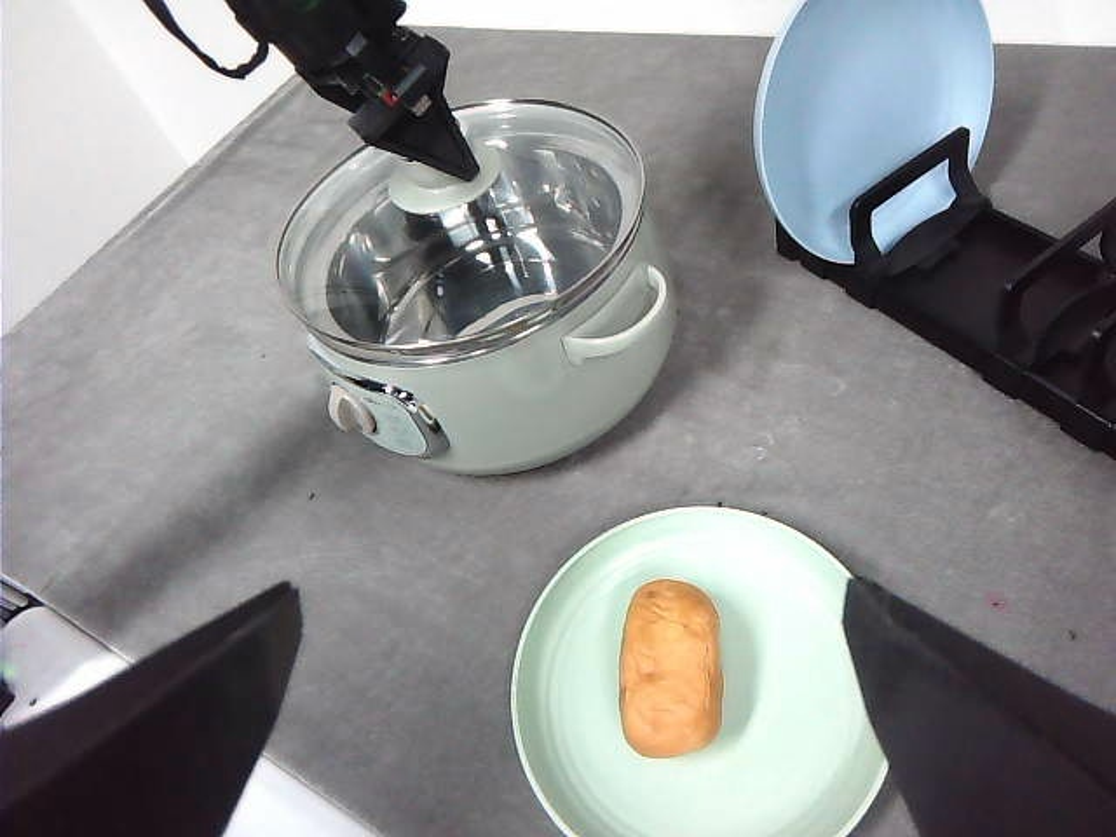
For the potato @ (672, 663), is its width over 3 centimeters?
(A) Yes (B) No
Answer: A
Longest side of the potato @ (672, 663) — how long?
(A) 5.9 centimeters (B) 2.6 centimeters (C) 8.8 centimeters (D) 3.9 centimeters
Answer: C
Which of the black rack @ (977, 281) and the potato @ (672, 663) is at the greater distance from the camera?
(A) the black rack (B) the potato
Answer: A
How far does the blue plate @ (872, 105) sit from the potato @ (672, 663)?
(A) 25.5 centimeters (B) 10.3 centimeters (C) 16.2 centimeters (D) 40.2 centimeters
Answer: D
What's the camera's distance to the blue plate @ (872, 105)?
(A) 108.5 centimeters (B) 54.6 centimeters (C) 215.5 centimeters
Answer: B
